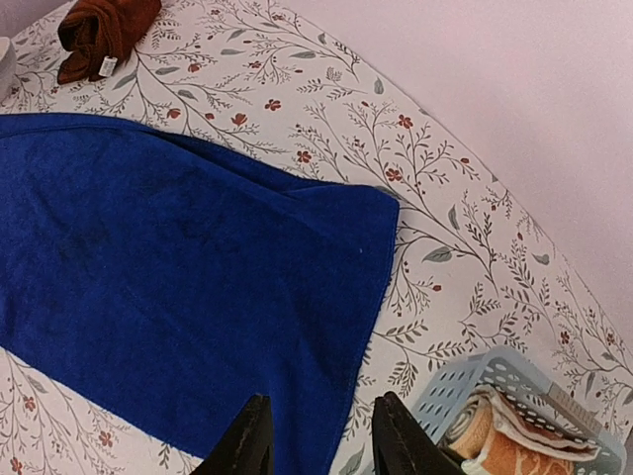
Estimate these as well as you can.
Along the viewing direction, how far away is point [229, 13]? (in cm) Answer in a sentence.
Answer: Point [229, 13] lies at roughly 39.6 centimetres from the camera.
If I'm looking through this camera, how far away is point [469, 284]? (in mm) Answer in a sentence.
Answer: In this image, the depth of point [469, 284] is roughly 294 millimetres.
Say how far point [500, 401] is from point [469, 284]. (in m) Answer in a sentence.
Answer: The distance of point [500, 401] from point [469, 284] is about 0.117 metres.
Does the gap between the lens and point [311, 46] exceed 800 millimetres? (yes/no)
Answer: No
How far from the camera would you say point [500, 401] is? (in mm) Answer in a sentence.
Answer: Seen from the camera, point [500, 401] lies at a depth of 207 millimetres.
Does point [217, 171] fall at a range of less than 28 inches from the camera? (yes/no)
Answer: Yes
